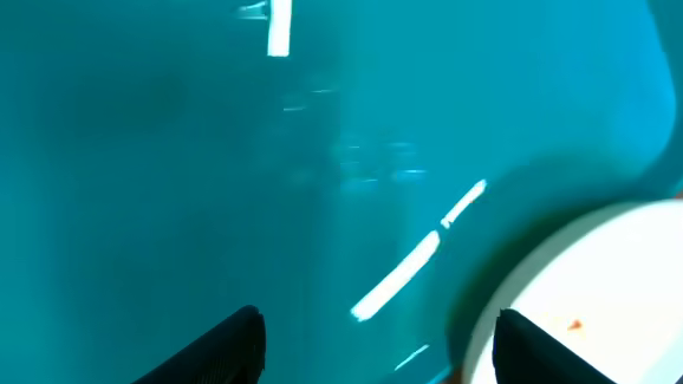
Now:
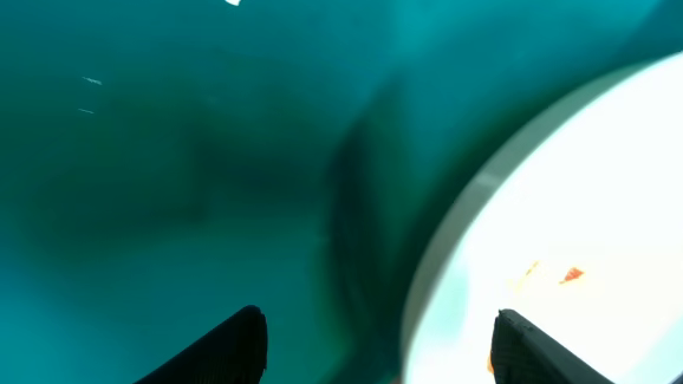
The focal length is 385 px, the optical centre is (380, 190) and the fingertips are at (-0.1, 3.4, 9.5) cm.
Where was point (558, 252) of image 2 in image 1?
[571, 306]
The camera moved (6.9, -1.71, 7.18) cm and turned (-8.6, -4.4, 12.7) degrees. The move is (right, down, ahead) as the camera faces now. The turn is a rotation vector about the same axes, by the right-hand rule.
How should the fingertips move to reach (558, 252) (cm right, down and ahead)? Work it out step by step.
Match in image 1: (571, 306)
Lens distortion: small
With the camera's turn undone = (571, 306) rotated by (8.6, 4.4, -12.7) degrees = (619, 201)
Shift in x = 619 - 558 = 61 px
Pixels from centre = 619 - 380 = 239 px
Depth = (focal length * move right - pixels from centre * move ahead) / shift = (385 * 6.9 - 239 * 7.18) / 61 = (2656.5 - 1716.02) / 61 = 940.48 / 61 = 15.4 cm
Right of the camera = (x - centre x) * depth / focal length = (558 - 380) * 15.4 / 385 = 7.1 cm
Down from the camera = (y - centre y) * depth / focal length = (252 - 190) * 15.4 / 385 = 2.5 cm
From the fingertips = (right, down, depth) - fingertips = (7.1, 2.5, 15.4) - (-0.1, 3.4, 9.5) = (7.2, -0.9, 5.9) cm
If I closed now, would that point be between the fingertips? no
